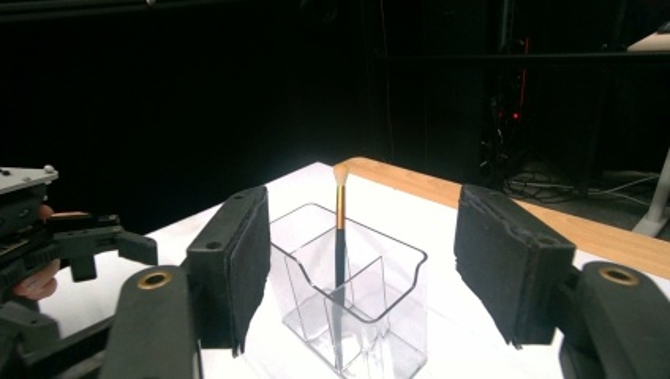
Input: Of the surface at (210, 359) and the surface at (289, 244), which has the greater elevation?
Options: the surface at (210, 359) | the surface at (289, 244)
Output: the surface at (289, 244)
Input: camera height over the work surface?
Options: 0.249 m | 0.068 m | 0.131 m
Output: 0.249 m
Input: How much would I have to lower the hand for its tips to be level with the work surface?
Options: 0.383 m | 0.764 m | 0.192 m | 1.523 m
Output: 0.192 m
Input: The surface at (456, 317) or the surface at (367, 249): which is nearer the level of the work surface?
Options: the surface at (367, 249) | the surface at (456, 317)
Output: the surface at (456, 317)
